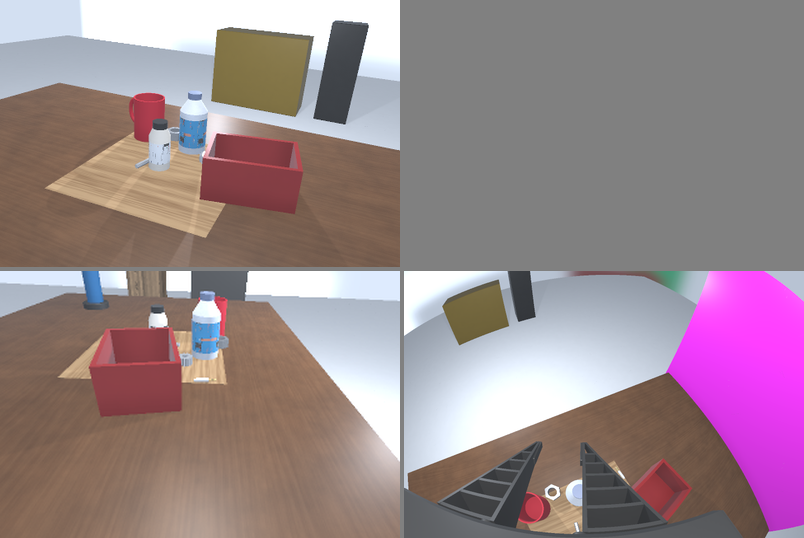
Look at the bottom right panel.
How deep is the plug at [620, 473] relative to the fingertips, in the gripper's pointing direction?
To be level with the plug at [620, 473], the gripper must still advance 0.250 metres.
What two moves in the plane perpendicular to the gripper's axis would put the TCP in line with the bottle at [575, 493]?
You point straight at the bottle at [575, 493] after moving 0.004 metres to the right and 0.181 metres down.
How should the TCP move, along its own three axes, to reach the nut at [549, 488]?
Getting the fingertips onto the nut at [549, 488] requires moving 0.072 metres to the left, 0.256 metres down and 0.204 metres forward.
